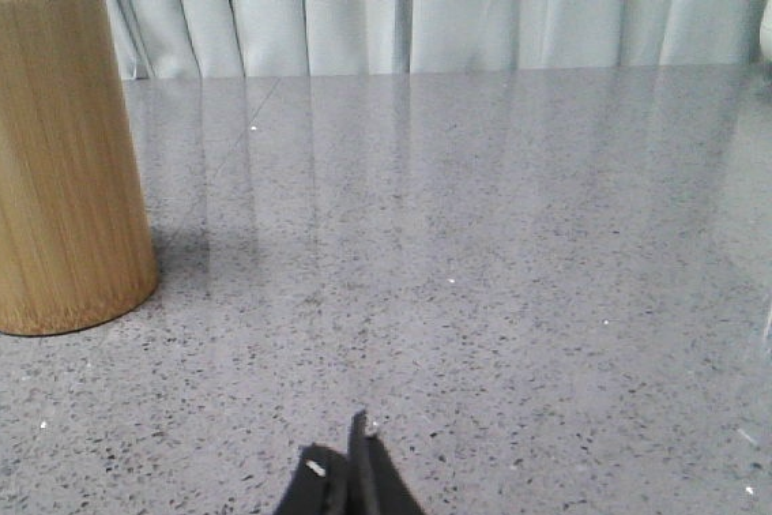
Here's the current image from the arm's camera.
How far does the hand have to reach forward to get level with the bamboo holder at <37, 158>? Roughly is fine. about 16 cm
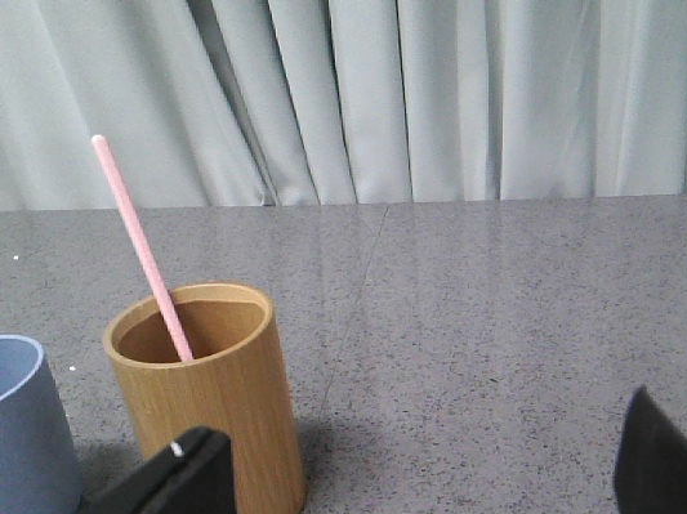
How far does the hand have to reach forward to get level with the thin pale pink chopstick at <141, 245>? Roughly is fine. about 23 cm
